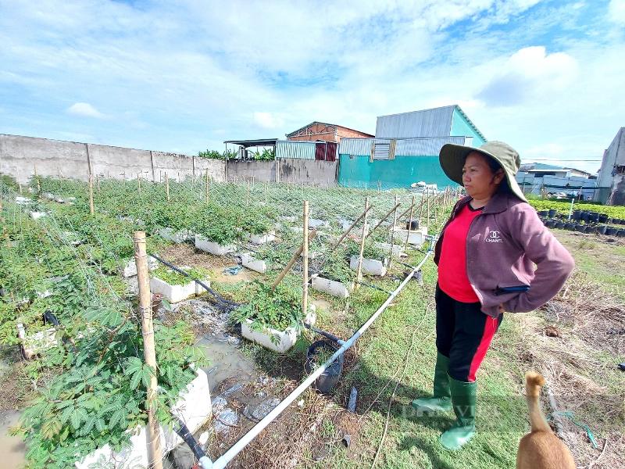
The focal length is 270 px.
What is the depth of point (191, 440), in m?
1.68
